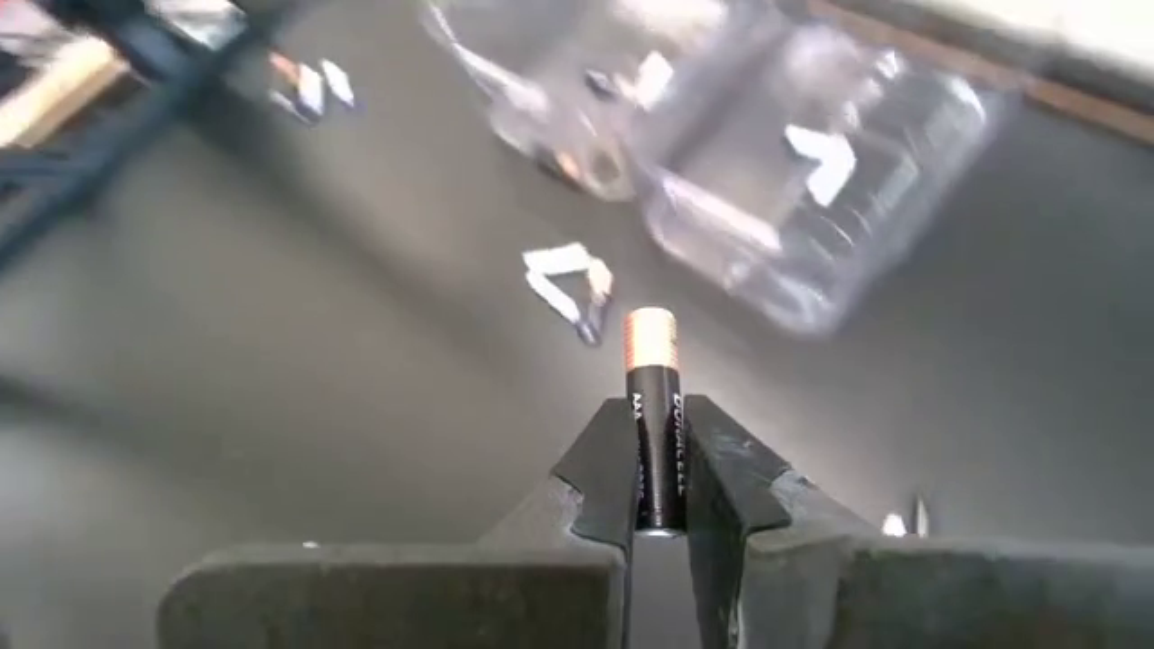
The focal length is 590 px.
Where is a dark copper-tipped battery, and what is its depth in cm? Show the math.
Location: (651, 325)
Edge pixels: (648, 308), (665, 535)
Size in pixels = √((665 − 648)² + (535 − 308)²) = 228 px
True size ≈ 4.2 cm
Depth = focal length × true size ÷ size in pixels = 590 × 4.2 ÷ 228 = 10.9 cm
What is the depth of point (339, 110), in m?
0.52
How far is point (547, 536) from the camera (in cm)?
6.0
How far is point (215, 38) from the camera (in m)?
0.57
